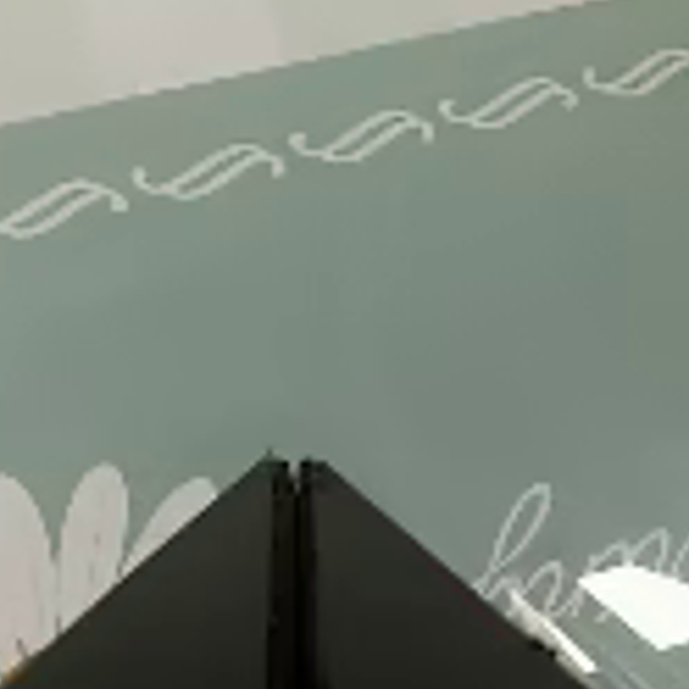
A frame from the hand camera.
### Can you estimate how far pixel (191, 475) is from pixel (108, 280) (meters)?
Estimated: 0.048 metres.

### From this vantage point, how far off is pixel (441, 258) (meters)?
The camera is 0.301 metres from pixel (441, 258).

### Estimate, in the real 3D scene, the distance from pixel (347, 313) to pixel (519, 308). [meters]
roughly 0.042 metres

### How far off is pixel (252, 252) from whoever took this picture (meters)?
0.287 metres.

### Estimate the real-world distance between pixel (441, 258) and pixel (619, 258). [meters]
Around 0.045 metres.

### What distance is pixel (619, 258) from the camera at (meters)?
It's 0.316 metres away.

